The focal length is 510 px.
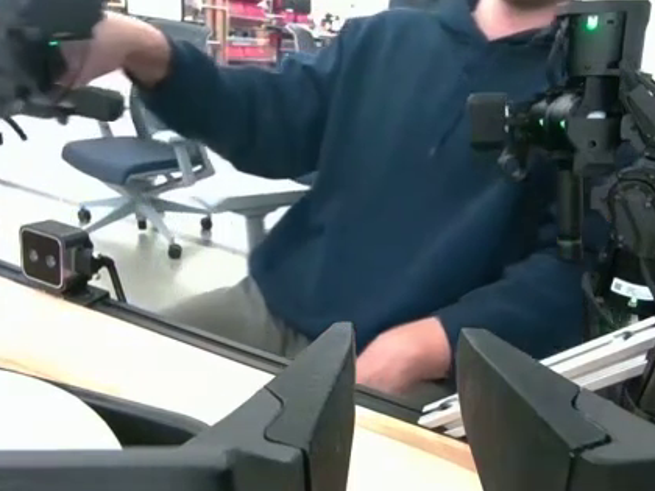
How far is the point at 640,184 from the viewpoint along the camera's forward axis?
0.414 m

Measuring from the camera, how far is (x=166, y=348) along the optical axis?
334 mm

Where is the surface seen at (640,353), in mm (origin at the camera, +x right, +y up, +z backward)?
(171, -59, -262)

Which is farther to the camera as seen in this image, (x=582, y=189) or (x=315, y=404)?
(x=582, y=189)

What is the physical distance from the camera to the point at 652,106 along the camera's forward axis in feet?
1.283

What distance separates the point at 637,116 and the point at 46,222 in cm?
48.8

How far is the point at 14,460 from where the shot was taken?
3.6 centimetres

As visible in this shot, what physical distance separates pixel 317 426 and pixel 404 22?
1.733 ft

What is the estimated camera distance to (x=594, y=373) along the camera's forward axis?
0.903ft

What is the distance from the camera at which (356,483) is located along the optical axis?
0.259m

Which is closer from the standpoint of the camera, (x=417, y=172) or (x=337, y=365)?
(x=337, y=365)

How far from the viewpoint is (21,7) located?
14.19 inches

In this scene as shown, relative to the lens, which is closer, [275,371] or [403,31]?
[275,371]

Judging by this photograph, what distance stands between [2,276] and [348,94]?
36.2cm

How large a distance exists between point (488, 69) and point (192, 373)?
387mm

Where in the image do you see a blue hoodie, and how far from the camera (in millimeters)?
[389, 175], 516 millimeters

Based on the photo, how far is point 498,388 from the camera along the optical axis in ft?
0.255

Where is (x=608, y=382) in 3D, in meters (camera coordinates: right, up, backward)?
(0.158, -0.077, -0.271)
